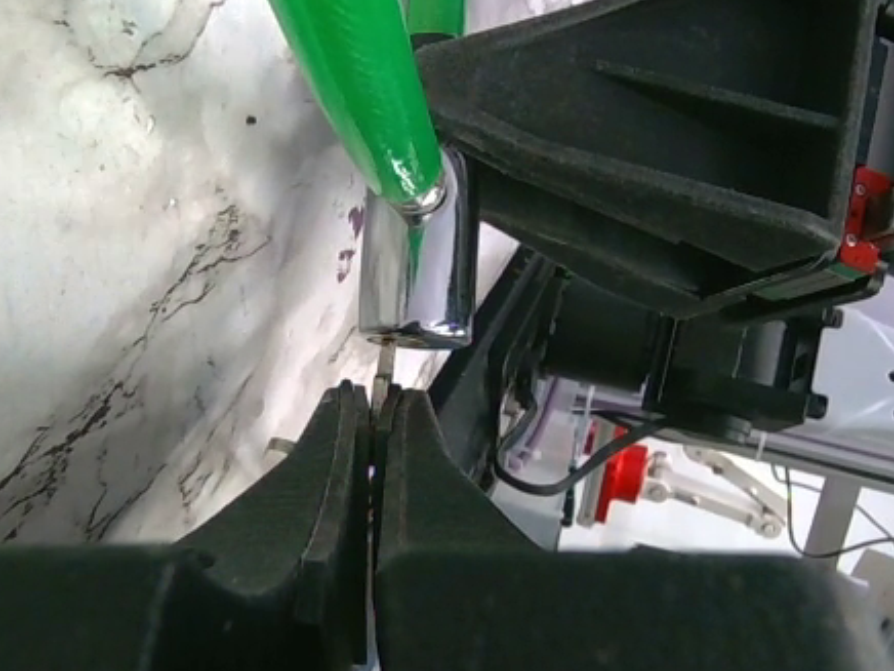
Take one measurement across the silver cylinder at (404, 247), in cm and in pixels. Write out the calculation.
Physical size: about 2.0 cm
Opposite edges: (364, 245), (477, 251)
Size in pixels = sqrt((477 - 364)^2 + (251 - 245)^2) = 113 px
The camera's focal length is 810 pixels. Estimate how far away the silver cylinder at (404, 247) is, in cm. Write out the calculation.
Depth = focal length * physical size / size in pixels = 810 * 2.0 / 113 = 14.3 cm
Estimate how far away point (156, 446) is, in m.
0.14
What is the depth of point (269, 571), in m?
0.07
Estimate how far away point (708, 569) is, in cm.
3.4
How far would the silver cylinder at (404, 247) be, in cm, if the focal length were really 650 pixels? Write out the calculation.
Depth = focal length * physical size / size in pixels = 650 * 2.0 / 113 = 11.5 cm
